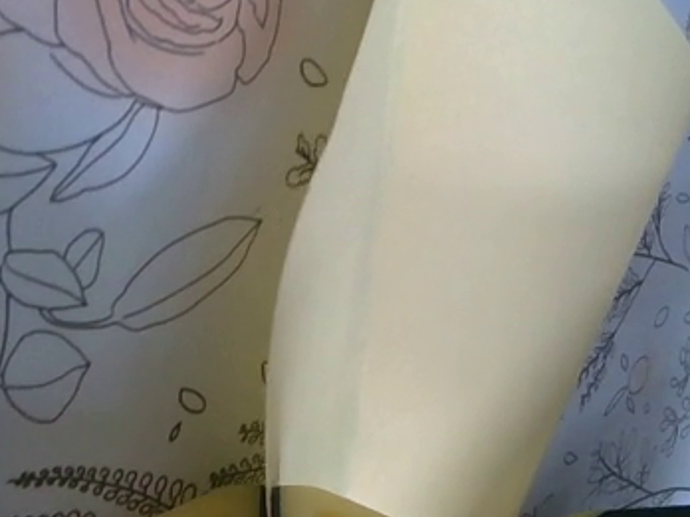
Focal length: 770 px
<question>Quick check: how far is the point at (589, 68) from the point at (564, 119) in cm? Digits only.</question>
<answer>1</answer>
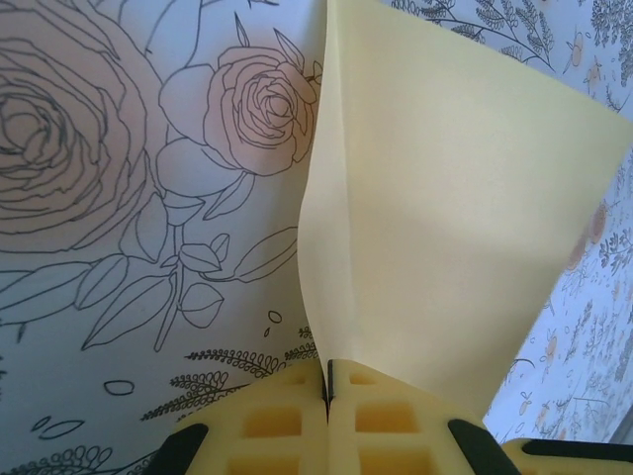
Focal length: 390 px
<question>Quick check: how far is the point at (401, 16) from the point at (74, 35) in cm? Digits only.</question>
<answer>7</answer>
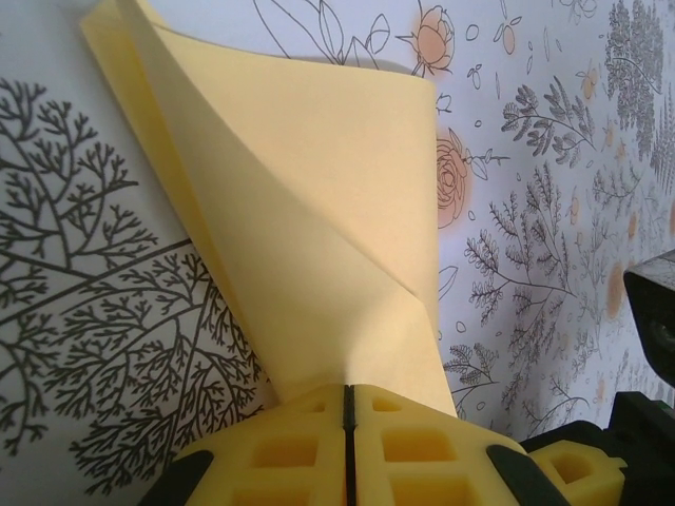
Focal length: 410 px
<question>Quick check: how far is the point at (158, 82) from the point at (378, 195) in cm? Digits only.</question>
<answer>5</answer>
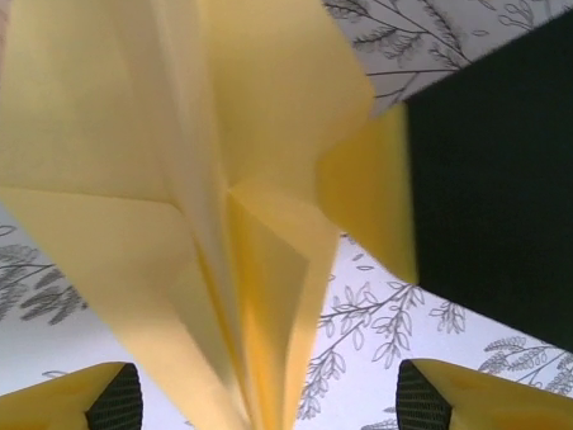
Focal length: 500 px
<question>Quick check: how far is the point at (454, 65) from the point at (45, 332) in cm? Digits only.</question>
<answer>16</answer>
